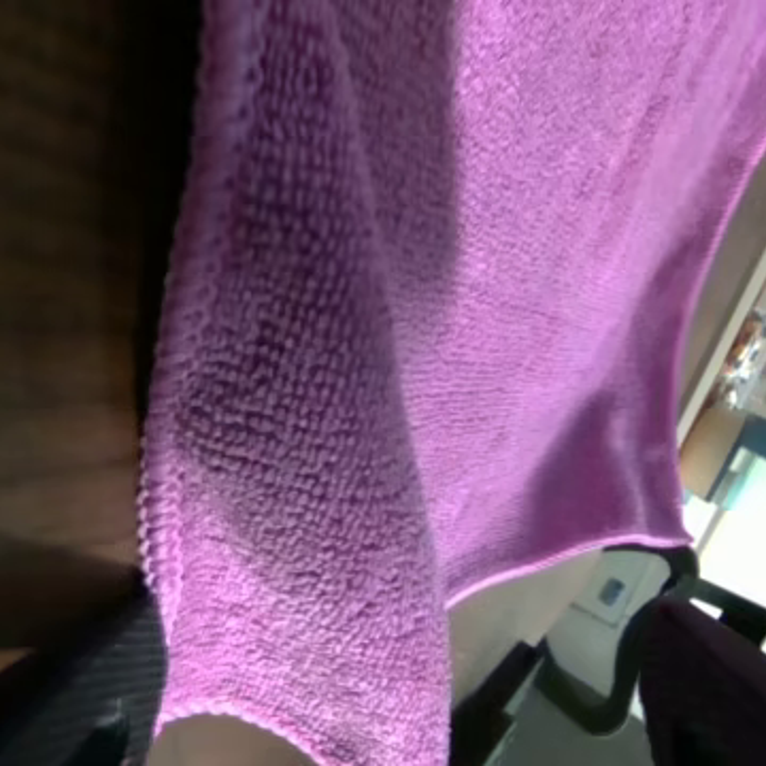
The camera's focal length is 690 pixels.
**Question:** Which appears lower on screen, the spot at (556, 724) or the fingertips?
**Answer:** The spot at (556, 724)

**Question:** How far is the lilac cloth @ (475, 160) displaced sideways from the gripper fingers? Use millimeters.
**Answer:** Right 15 mm

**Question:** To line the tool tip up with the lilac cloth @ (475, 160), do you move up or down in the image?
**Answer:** Up

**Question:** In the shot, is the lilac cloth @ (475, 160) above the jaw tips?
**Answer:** Yes

